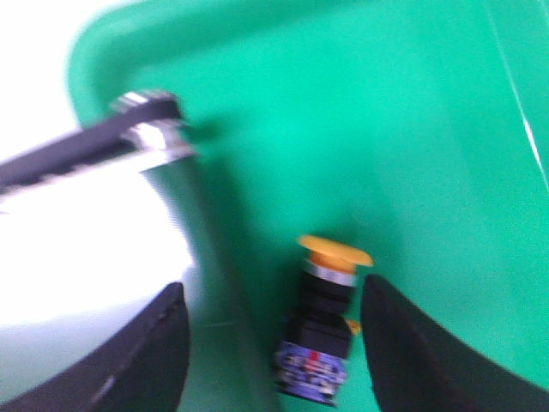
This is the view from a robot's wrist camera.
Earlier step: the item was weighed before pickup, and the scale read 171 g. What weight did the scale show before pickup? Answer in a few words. 171 g
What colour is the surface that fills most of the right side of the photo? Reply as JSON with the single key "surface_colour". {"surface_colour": "green"}
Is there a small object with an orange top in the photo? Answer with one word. Yes
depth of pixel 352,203 The depth is 242 millimetres.
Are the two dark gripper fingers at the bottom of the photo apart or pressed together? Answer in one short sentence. The two gripper fingers are apart.
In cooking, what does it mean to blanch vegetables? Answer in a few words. Boil briefly, then cool quickly
